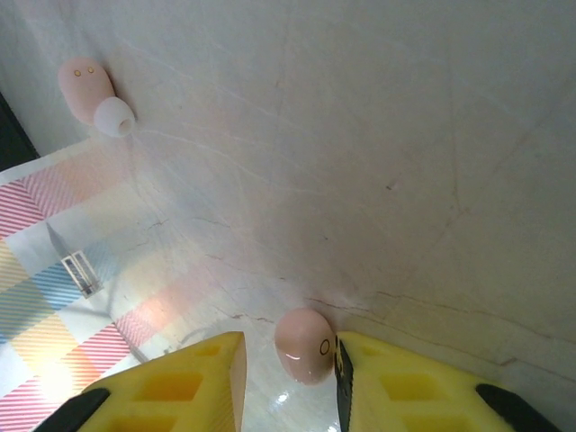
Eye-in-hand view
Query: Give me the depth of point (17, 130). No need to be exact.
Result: The depth is 0.30 meters.
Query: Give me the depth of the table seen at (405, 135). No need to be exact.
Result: The depth is 0.05 meters.
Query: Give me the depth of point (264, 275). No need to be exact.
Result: The depth is 0.11 meters.
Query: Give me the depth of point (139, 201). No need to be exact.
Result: The depth is 0.16 meters.
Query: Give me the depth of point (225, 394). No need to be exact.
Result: The depth is 0.07 meters.
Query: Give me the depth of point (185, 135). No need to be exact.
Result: The depth is 0.10 meters.
